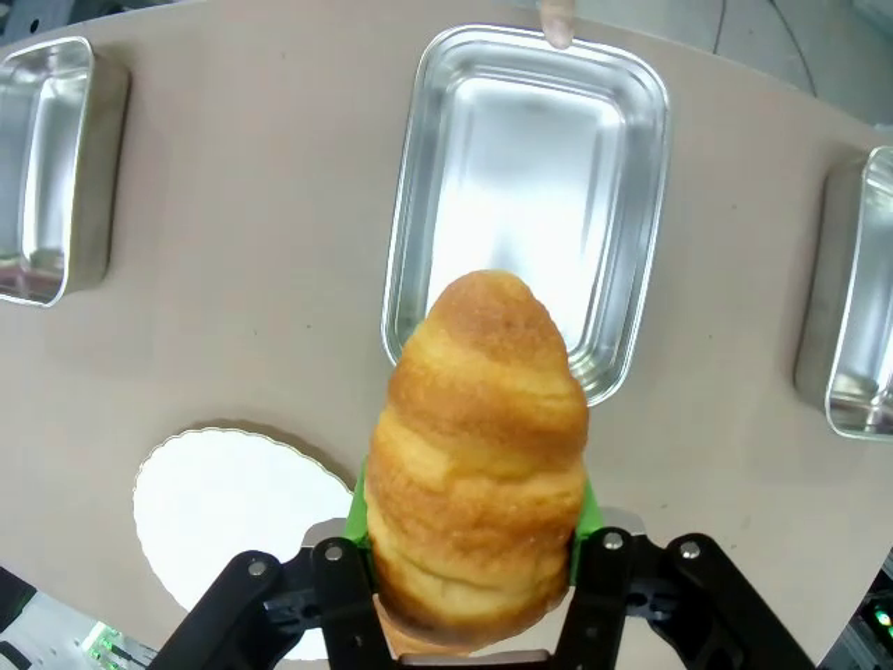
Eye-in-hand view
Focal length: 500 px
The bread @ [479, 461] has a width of 4.6cm.
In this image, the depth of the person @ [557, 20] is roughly 19.7cm.
